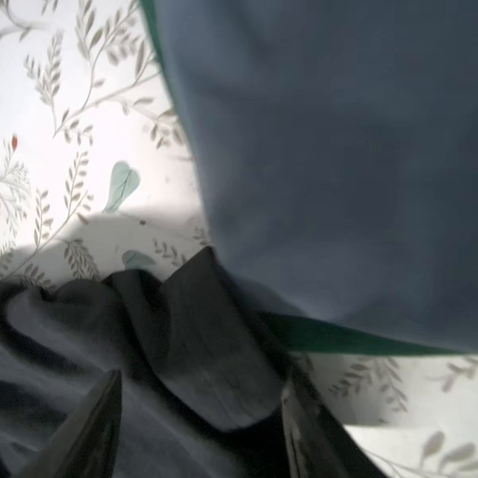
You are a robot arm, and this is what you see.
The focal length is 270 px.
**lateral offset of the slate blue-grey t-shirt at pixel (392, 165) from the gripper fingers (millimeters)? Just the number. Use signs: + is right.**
+51

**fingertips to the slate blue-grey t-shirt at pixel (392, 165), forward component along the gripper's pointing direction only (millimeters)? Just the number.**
8

